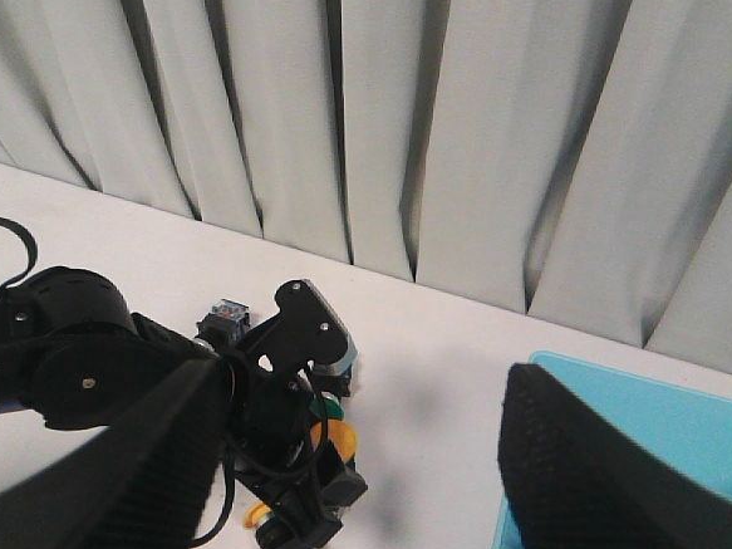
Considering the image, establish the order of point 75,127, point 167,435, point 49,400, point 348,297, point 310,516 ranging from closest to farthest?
1. point 167,435
2. point 49,400
3. point 310,516
4. point 348,297
5. point 75,127

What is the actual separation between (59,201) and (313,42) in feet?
1.36

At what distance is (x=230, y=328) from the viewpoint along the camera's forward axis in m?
0.62

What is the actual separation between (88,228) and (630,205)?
22.97 inches

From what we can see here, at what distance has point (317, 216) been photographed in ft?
2.26

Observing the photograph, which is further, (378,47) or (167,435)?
(378,47)

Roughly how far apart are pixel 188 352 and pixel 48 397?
7.2cm

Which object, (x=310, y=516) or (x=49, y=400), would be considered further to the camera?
(x=310, y=516)

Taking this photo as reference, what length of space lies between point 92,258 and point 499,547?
52.4cm

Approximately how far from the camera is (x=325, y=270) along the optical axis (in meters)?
0.72

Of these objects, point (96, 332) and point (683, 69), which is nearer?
point (96, 332)

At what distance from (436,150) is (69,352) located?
1.219ft

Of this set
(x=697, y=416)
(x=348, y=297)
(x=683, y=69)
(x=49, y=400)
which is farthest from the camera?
(x=348, y=297)

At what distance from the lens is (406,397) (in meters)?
0.59

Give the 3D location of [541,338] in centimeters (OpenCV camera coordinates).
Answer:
(18.2, 6.6, 64.7)

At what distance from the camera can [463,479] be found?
1.735 ft

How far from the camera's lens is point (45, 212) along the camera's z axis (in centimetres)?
74.3

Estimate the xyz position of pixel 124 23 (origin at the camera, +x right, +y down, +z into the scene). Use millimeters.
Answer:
(-244, -254, 622)

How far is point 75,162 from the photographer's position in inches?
32.19

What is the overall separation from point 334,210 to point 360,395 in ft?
0.66

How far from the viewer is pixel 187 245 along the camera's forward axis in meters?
0.72

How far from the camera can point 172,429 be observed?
0.292 ft

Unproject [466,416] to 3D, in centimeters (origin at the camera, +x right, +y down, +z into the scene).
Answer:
(9.2, 13.0, 57.6)
